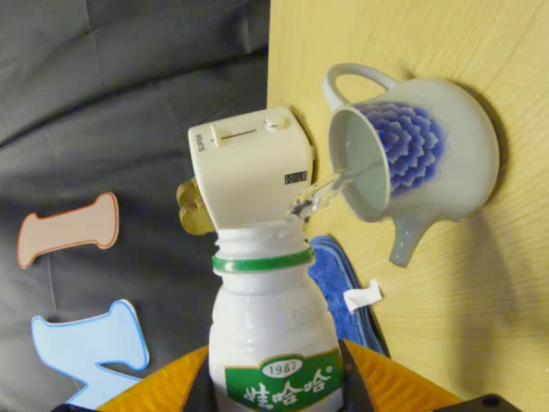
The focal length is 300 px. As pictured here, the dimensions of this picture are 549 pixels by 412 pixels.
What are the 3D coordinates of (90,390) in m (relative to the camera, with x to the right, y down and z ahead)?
(-0.356, 0.395, 0.378)

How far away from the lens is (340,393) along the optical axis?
0.091m

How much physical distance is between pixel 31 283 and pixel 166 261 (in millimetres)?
336

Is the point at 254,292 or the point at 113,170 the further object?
the point at 113,170

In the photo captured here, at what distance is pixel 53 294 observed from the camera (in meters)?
0.445

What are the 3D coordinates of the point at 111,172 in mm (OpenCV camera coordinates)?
(-294, -72, 476)

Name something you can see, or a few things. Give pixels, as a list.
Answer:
- water bottle (280, 365)

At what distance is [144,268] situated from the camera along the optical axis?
0.481 m

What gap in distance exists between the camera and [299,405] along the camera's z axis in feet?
0.265

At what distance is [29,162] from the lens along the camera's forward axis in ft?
1.568

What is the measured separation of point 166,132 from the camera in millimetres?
487

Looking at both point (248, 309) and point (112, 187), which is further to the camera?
point (112, 187)

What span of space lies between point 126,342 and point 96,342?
2.61 inches

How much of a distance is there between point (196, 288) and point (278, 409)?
1.409 feet

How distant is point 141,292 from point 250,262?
46.2 centimetres

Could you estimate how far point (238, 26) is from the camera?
1.521 feet

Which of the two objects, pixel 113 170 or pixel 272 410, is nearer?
pixel 272 410

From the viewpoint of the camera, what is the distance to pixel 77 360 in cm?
40.0
